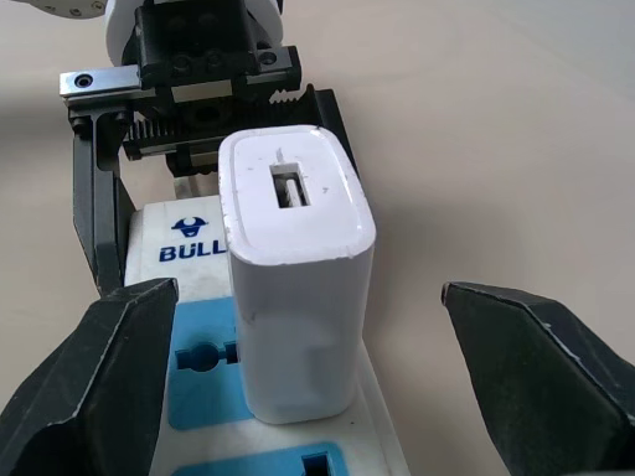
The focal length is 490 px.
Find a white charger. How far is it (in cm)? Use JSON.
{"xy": [295, 277], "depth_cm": 8.3}
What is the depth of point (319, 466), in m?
0.097
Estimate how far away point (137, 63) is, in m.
0.174
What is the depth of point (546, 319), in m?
0.074
